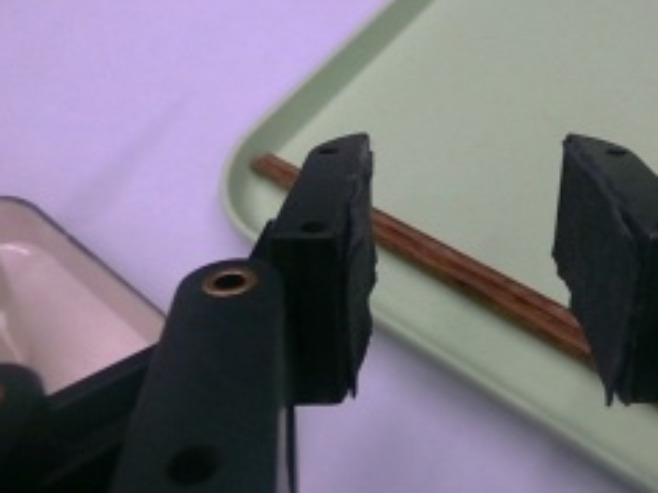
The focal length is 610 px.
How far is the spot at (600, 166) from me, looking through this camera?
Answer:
approximately 3.6in
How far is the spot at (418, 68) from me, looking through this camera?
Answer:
approximately 9.6in
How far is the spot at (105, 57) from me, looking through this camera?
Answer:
approximately 11.7in
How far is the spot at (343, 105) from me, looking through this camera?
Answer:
approximately 9.5in
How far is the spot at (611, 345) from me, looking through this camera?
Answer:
approximately 3.3in
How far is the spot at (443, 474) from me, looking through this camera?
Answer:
approximately 6.4in
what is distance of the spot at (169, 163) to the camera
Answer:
approximately 9.8in
